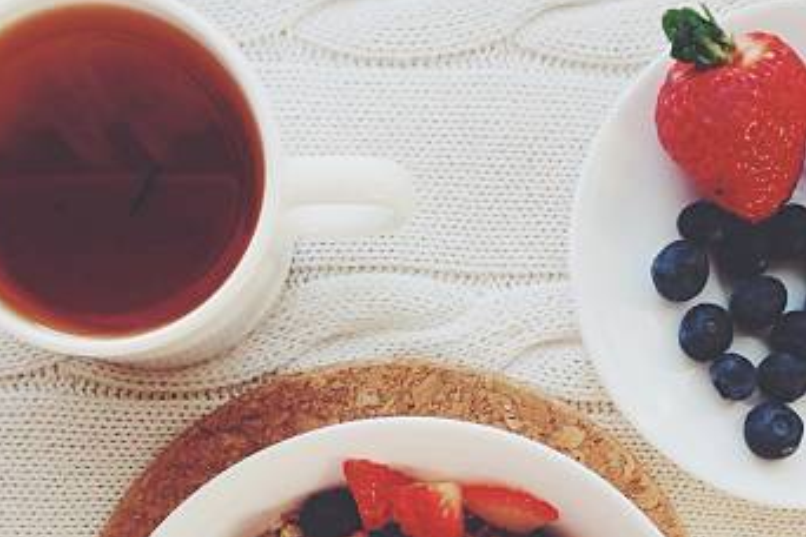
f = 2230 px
### How far is the whole strawberry at (734,114) from the white bowl at (684,389) (cm)? Tell me briefly.
Around 8.2 cm.

### What's the camera depth reading for the whole strawberry at (734,114) (cm)? Tell me briefly.
59.6 cm.

### distance the cork placemat at (345,406) and point (102,458)
[cm] Tell me briefly.
About 7.3 cm.

### How far does the camera sit from the cork placemat (cm)? Tell me briefly.
About 64.0 cm.

### distance camera point (116,97)
[cm] Tell me briefly.
Roughly 57.7 cm.

### Estimate depth: the white bowl at (684,389). [cm] Answer in a sentence.
Its depth is about 63.4 cm.

### I want to know how far point (102,458) is from the camera. [cm] Answer in a sentence.
It's roughly 64.9 cm from the lens.

